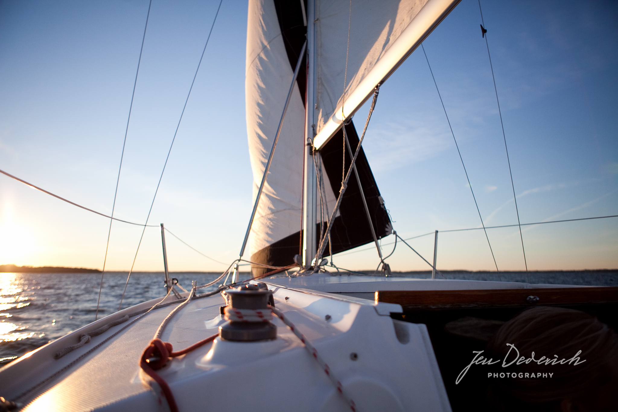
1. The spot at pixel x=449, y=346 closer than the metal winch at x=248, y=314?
No
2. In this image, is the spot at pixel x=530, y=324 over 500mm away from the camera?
Yes
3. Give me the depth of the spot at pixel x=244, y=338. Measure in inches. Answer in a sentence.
The spot at pixel x=244, y=338 appears at a camera distance of 27.9in.
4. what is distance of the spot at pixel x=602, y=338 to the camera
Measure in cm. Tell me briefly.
The spot at pixel x=602, y=338 is at a depth of 71.8cm.
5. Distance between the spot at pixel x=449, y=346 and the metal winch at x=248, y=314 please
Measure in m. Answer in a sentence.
The segment joining the spot at pixel x=449, y=346 and the metal winch at x=248, y=314 has a length of 0.646m.
